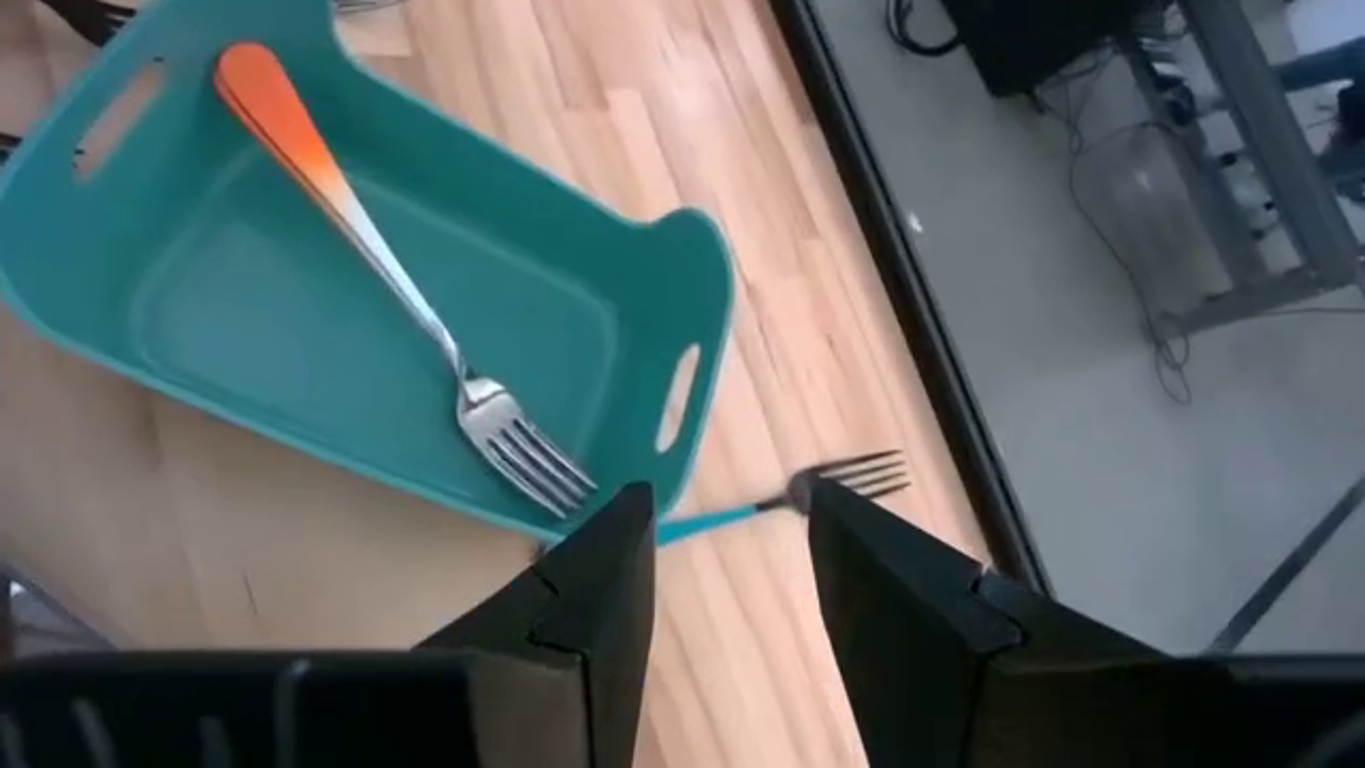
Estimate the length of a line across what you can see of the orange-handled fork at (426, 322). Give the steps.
Actual span ≈ 20.3 cm
Edges: (224, 51), (568, 513)
Span in pixels = sqrt((568 - 224)^2 + (513 - 51)^2) = 576 px
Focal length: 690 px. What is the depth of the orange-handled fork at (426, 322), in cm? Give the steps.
Depth = focal length * actual span / span in pixels = 690 * 20.3 / 576 = 24.3 cm
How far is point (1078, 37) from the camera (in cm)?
201.1
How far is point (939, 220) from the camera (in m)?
1.928
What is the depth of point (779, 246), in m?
0.410
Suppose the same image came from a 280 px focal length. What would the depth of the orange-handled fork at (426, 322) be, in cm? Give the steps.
Depth = focal length * actual span / span in pixels = 280 * 20.3 / 576 = 9.9 cm
